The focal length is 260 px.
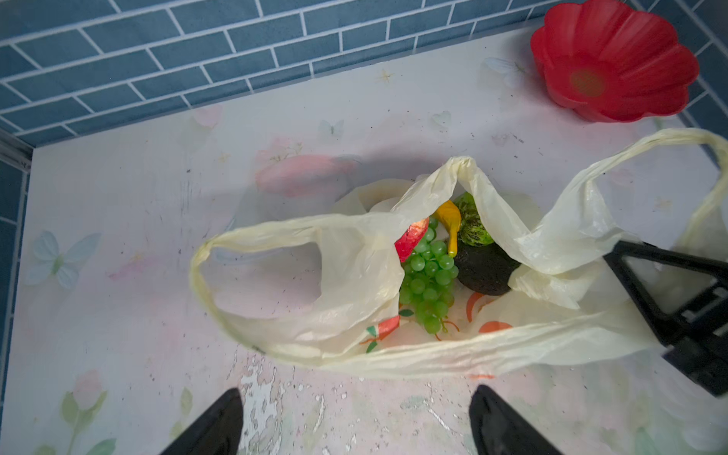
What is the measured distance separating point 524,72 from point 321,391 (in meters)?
0.63

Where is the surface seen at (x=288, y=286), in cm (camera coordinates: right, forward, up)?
(-11.1, 37.3, -8.1)

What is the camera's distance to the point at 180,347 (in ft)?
1.13

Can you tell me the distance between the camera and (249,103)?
0.48 meters

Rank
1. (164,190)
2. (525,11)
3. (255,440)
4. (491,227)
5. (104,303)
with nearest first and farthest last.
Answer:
(491,227) < (255,440) < (104,303) < (164,190) < (525,11)

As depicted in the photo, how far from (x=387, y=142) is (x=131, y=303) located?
0.46 metres

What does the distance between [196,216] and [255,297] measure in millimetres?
162

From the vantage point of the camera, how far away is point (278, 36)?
1.458ft

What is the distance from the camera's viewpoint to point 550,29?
50.7 centimetres

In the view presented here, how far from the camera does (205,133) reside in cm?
46.0

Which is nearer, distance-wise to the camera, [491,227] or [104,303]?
[491,227]

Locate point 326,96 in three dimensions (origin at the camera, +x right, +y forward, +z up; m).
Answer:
(-0.070, 0.487, 0.226)

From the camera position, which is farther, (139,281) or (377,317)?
(139,281)

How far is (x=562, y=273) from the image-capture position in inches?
9.69

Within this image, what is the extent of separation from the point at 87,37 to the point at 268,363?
48.8 cm

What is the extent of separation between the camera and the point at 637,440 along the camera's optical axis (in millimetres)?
319

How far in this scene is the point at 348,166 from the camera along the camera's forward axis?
1.441ft

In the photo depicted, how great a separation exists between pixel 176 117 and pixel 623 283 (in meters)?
0.65

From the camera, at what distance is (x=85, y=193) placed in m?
0.42

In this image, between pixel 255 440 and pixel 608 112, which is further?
pixel 608 112

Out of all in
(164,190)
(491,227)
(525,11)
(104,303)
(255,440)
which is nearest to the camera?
(491,227)

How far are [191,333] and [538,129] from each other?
2.094ft

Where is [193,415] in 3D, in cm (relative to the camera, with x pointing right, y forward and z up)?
(-22.0, 31.8, -22.8)
